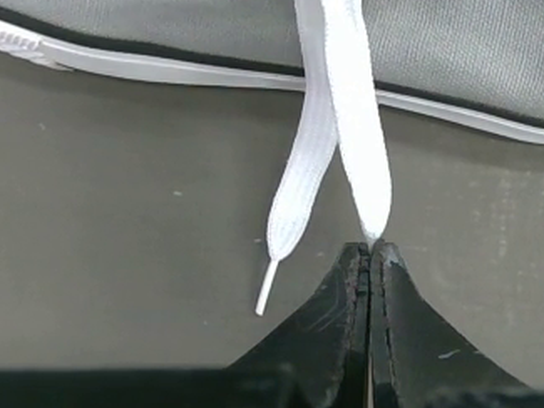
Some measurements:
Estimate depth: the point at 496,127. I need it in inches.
6.7
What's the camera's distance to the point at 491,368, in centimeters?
7.9
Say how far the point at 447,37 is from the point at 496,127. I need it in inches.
1.3
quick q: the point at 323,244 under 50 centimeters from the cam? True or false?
true
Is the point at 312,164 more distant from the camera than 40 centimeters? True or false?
false
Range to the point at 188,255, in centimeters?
20.0
